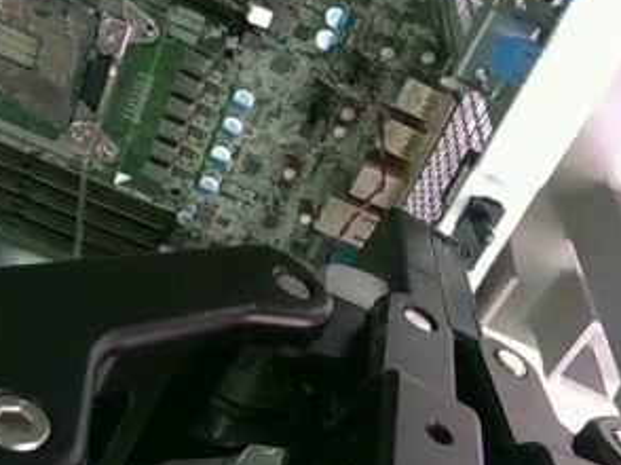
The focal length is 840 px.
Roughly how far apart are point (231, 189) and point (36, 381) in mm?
293

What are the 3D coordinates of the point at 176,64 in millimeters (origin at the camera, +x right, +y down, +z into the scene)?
(-54, -67, 347)

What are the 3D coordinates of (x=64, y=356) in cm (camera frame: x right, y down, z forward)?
(-2.4, 1.2, 8.4)

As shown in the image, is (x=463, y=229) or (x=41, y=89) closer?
(x=463, y=229)

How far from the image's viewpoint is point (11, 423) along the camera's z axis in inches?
2.87

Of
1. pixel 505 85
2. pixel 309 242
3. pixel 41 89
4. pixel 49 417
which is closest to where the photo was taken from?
pixel 49 417

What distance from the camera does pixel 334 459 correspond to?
0.101 m

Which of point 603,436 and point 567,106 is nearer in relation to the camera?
point 603,436

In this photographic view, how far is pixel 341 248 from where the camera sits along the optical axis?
0.365m

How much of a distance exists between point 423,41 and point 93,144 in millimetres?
144

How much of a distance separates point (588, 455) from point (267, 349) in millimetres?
48

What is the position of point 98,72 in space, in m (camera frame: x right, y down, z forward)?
(-0.085, -0.064, 0.348)

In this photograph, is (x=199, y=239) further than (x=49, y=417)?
Yes

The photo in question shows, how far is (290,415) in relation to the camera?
11.5 centimetres

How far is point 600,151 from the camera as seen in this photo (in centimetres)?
36.1

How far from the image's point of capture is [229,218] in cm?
37.7

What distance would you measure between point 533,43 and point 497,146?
35mm

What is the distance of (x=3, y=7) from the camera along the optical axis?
13.33 inches

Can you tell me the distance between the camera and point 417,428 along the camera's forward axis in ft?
0.300

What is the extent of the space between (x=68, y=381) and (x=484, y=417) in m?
0.059

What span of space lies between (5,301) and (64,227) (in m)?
0.307

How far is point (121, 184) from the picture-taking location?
373 millimetres

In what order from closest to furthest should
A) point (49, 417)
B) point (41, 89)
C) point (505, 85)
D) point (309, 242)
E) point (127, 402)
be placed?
point (49, 417) → point (127, 402) → point (505, 85) → point (41, 89) → point (309, 242)
